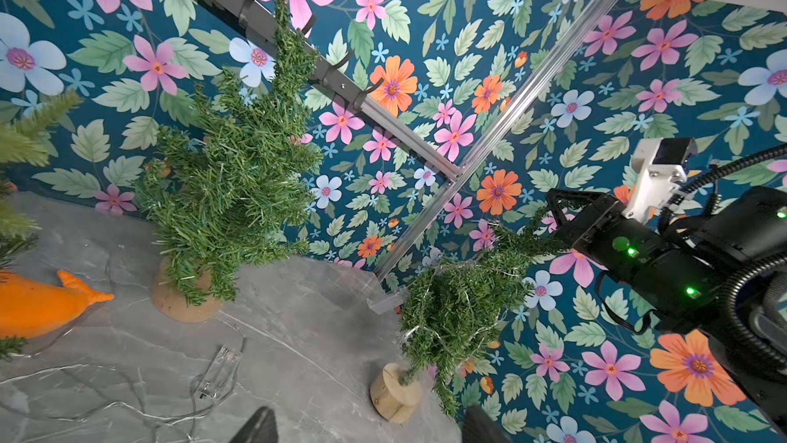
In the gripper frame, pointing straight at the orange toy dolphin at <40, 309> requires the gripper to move down.
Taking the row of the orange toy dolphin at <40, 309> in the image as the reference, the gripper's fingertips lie below it.
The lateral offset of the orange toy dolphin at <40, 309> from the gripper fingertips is 37 centimetres left.
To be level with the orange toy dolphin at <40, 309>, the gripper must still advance 20 centimetres.
